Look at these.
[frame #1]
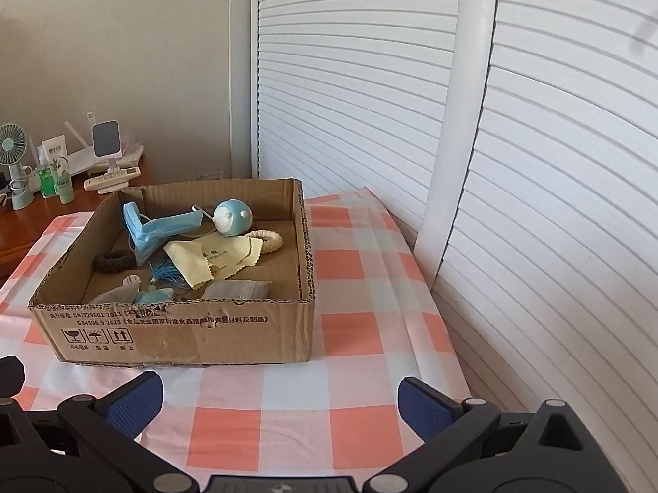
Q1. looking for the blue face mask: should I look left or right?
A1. left

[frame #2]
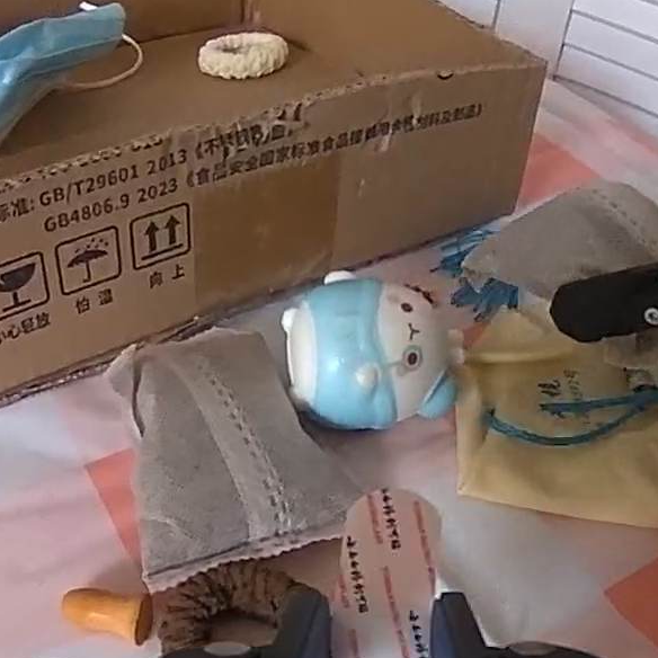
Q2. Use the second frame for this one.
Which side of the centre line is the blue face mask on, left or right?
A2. left

